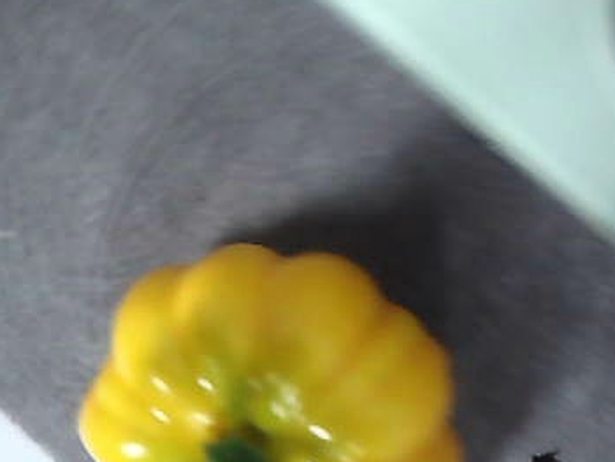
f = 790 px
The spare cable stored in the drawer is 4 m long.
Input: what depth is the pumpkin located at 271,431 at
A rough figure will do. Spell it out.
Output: one hundred fifty millimetres
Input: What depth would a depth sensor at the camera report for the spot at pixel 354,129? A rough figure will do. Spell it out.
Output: one hundred eighty-nine millimetres
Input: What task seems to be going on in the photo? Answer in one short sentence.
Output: The camera seems to be viewing a yellow ribbed object from above, perhaps to pick it up, but the exact task isn't clear.
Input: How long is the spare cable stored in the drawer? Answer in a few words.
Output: 4 m long
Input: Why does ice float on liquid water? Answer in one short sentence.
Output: Ice floats because it is less dense than liquid water.
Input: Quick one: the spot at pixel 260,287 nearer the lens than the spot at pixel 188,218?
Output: yes
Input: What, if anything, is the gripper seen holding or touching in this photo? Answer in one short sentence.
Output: No gripper fingers are in view, and nothing is seen being held.
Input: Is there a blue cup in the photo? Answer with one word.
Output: No
